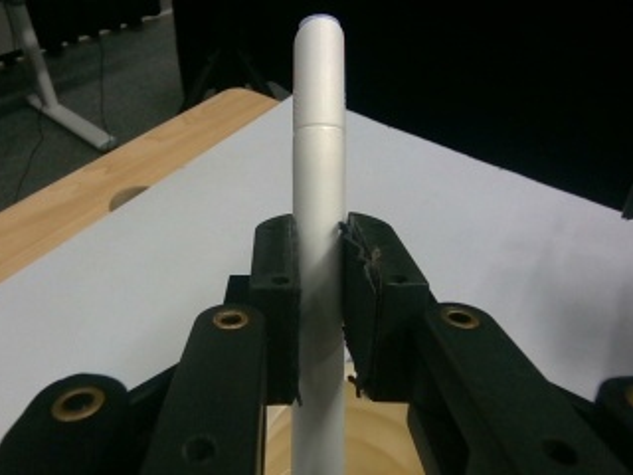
Of the surface at (24, 189) and the surface at (113, 30), which is a longer way from the camera?
[A] the surface at (113, 30)
[B] the surface at (24, 189)
A
I'd like the distance from the camera to the surface at (463, 157).
[A] 0.47 m
[B] 0.24 m
A
How far does the camera sit from the surface at (121, 183)?
[A] 0.41 m
[B] 0.59 m
[C] 0.28 m
A
Depth reading at the surface at (111, 56)?
[A] 0.41 m
[B] 0.89 m
[C] 0.19 m
[D] 1.93 m
D
how far away is the surface at (165, 66) from the camera in this shot
[A] 3.98 m
[B] 1.91 m
B
So how far away from us is the surface at (279, 135) in this picture?
[A] 0.46 m
[B] 0.26 m
A
